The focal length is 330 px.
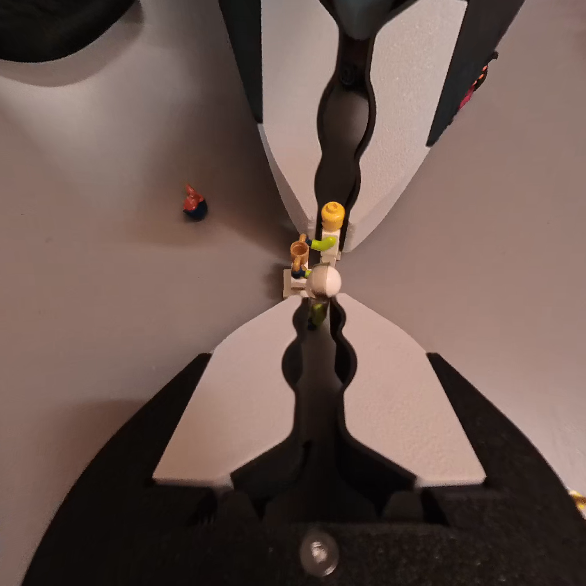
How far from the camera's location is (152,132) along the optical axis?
0.231m

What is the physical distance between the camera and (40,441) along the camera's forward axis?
5.80 inches

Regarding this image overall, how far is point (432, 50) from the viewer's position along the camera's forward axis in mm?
112

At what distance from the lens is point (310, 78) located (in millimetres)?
123

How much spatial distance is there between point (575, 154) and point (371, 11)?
157mm

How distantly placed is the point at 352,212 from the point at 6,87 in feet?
0.904

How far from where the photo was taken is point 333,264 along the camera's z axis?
0.156 m

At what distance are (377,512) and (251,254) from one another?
0.443ft

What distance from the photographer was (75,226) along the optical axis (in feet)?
0.658

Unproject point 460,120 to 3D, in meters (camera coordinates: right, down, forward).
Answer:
(0.110, -0.110, 0.215)

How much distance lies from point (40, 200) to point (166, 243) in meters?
0.085

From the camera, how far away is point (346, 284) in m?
0.169

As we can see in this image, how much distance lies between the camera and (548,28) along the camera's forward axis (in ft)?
0.827

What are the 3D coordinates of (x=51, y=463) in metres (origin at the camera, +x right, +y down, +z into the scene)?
(-0.100, 0.073, 0.143)

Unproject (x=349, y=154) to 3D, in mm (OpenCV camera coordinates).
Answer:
(37, -84, 210)

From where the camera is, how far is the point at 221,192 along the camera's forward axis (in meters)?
0.204
